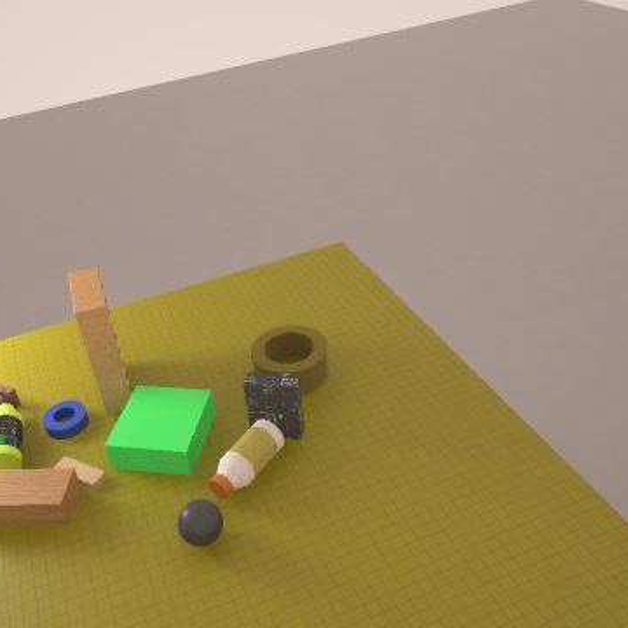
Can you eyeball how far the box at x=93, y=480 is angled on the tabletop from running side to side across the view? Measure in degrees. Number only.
26
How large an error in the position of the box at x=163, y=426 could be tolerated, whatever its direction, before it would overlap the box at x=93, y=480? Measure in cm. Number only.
1.6
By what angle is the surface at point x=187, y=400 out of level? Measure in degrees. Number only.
0
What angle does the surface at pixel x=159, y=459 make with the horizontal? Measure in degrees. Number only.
89
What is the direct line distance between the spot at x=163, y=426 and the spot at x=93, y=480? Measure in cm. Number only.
11.5
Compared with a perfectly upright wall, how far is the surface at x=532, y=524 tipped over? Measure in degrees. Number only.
90
